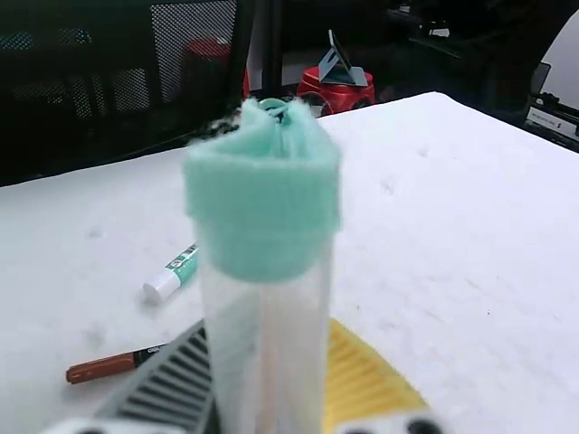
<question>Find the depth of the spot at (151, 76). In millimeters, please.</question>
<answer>578 mm</answer>
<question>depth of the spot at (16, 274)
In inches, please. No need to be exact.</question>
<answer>13 in</answer>
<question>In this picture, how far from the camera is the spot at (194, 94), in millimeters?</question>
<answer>647 mm</answer>
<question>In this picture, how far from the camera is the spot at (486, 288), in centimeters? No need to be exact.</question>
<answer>35 cm</answer>
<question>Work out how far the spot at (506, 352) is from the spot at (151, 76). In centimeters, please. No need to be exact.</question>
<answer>54 cm</answer>
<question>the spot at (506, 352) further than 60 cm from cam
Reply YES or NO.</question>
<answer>NO</answer>
